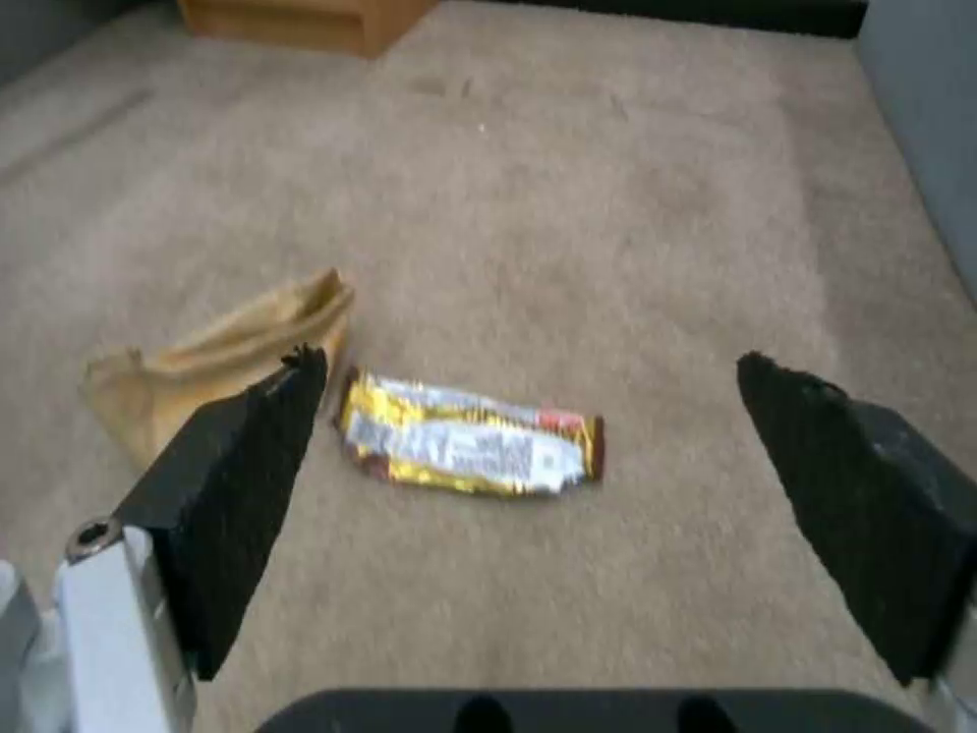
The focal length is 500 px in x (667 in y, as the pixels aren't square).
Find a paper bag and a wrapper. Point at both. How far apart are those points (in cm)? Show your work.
Paper bag: pixel (218, 352), depth: about 38.4 cm
Wrapper: pixel (471, 449), depth: about 37.7 cm
Difference across the image: about 20.4 cm
Depth difference = 38.4 - 37.7 = 0.7 cm
Distance = sqrt(difference across the image^2 + depth difference^2) = sqrt(20.4^2 + 0.7^2) = 20.4 cm
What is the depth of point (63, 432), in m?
0.402
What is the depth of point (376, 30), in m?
0.893
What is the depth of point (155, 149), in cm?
69.4
